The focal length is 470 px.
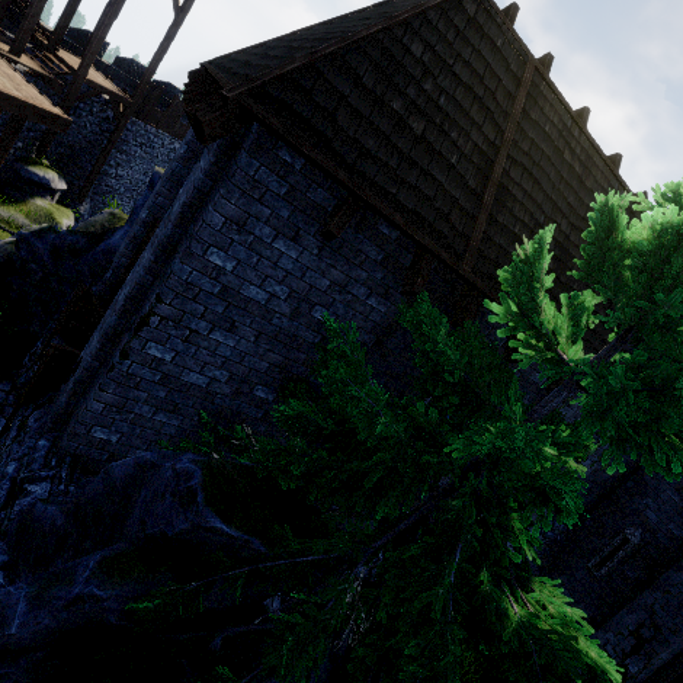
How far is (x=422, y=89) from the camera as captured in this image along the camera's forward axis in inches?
227

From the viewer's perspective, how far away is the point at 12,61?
18.8m

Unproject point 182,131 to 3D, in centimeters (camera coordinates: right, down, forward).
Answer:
(-958, -1284, 2909)

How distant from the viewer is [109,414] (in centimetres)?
651

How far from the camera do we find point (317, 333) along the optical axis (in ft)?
22.0

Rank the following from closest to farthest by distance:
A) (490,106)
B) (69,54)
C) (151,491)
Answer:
(151,491) < (490,106) < (69,54)

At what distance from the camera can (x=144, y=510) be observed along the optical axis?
14.4ft

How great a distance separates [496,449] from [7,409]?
9847mm

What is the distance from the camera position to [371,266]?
639 cm

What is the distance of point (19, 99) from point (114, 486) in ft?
51.0

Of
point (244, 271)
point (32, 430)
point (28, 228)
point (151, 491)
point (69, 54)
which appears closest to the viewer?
point (151, 491)

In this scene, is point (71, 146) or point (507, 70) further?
point (71, 146)

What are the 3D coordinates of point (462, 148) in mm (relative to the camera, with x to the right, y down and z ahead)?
(1661, -2613, 6164)

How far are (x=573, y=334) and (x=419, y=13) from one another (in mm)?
4377

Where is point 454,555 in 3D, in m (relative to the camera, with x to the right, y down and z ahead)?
(1.02, 1.91, 4.11)

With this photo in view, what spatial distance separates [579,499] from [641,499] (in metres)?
10.4

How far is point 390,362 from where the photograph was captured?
709 centimetres

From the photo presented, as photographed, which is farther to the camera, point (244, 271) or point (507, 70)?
point (507, 70)

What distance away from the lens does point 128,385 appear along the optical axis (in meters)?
6.36

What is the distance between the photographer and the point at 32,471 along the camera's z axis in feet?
21.1

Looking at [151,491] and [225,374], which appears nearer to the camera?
[151,491]

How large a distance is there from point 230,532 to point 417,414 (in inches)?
80.1

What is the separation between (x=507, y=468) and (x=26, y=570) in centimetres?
495
